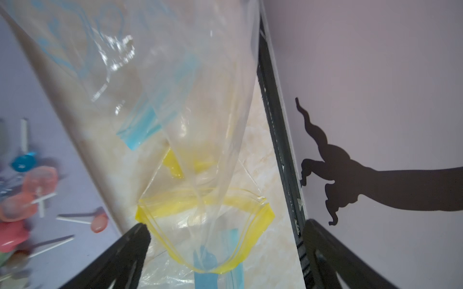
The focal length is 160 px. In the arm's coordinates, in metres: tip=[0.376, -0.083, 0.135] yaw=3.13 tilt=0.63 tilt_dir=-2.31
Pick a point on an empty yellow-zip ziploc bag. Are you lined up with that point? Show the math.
Empty yellow-zip ziploc bag: at (263, 215)
Where the gripper would land if lowered straight down: (184, 180)
Offset right in the picture ≈ 0.133 m
Offset up in the picture ≈ -0.068 m
Picture right, in the arm's axes = (cos(yaw), sin(yaw)) = (cos(3.13), sin(3.13)) = (-1.000, 0.012)
Picture up, in the arm's axes = (-sin(yaw), cos(yaw)) = (-0.012, -1.000)
Move = offset right × picture right + offset up × picture up = 0.133 × (-1.000, 0.012) + (-0.068) × (-0.012, -1.000) = (-0.132, 0.070) m
Target = tip + move = (0.376, -0.083) + (-0.132, 0.070) = (0.244, -0.013) m
Distance to move = √((-0.132)² + 0.070²) = 0.149 m
Lined up (within 0.02 m)? 0.149 ≥ 0.02, so no
